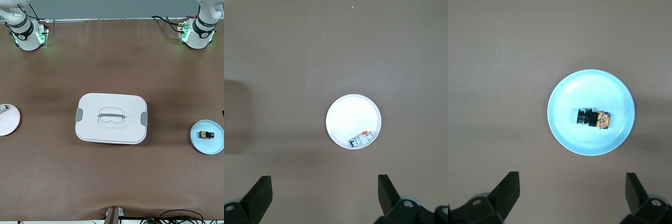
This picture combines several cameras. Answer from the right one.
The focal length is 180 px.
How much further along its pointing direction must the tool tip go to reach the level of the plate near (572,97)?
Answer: Roughly 9.3 inches
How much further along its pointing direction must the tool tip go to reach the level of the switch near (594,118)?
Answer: Roughly 8.5 inches
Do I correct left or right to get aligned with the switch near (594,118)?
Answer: Right
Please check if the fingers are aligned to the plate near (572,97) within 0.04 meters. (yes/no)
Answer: No
